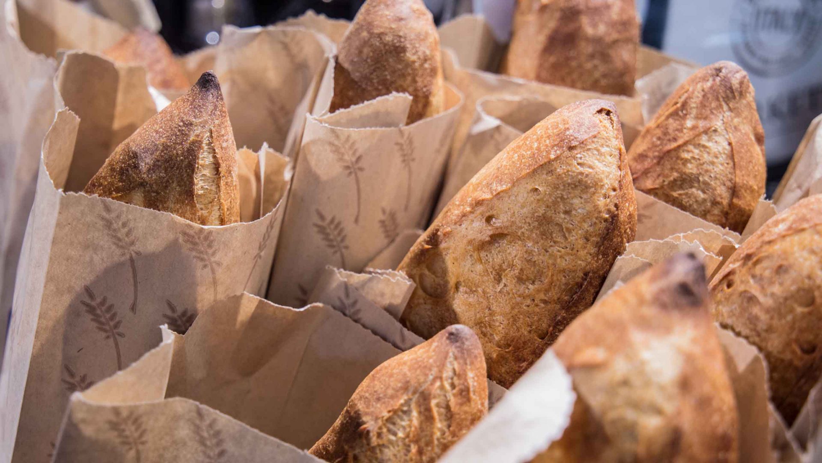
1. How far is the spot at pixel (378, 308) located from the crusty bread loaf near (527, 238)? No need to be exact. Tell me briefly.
Estimated: 78 millimeters.
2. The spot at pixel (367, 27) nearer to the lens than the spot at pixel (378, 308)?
No
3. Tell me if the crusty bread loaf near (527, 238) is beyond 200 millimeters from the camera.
Yes
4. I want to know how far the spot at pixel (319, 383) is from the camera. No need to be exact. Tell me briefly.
Somewhere near 454 millimeters.
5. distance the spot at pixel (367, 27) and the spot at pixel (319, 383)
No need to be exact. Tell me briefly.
Straight line: 194 millimeters.
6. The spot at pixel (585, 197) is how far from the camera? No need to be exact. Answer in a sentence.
That's 405 millimeters.
